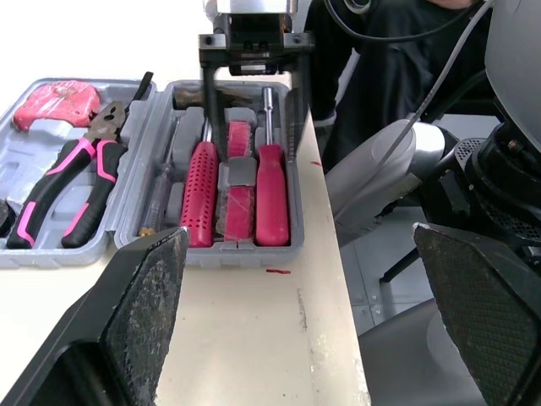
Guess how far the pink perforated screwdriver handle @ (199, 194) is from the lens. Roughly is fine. 0.23 meters
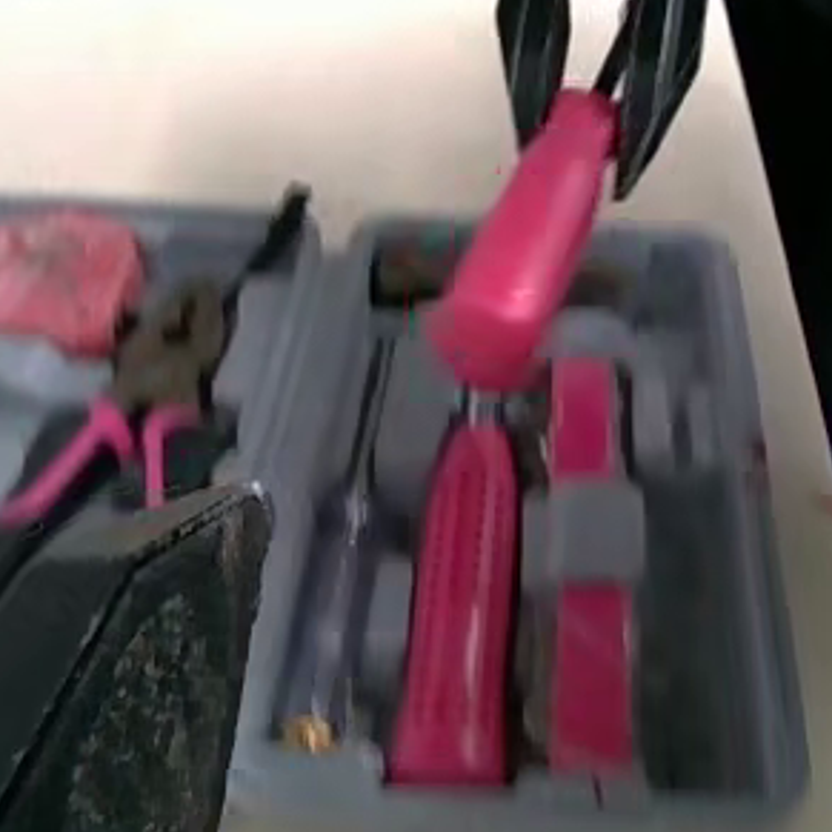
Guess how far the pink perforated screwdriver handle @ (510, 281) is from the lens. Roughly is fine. 0.20 meters
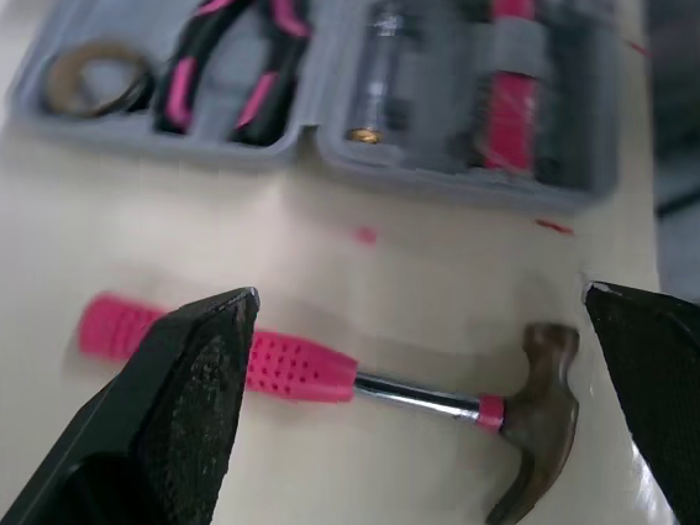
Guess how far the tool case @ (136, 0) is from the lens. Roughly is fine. 0.21 meters
